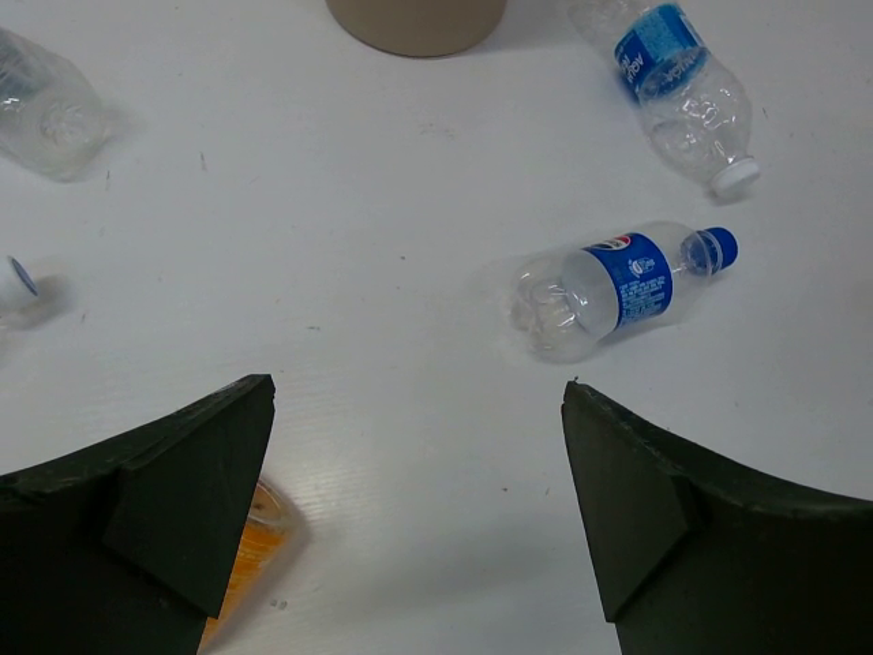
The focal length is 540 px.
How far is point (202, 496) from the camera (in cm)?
10.7
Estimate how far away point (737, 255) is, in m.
0.364
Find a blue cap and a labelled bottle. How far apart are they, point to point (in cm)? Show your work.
Blue cap: pixel (719, 242), depth ~ 35.8 cm
Labelled bottle: pixel (52, 116), depth ~ 37.0 cm
Offset in the image plane ~ 46.7 cm
Depth offset = 37.0 - 35.8 = 1.2 cm
Distance = sqrt(offset in the image plane**2 + depth offset**2) = sqrt(46.7**2 + 1.2**2) = 46.7 cm
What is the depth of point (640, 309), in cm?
32.7
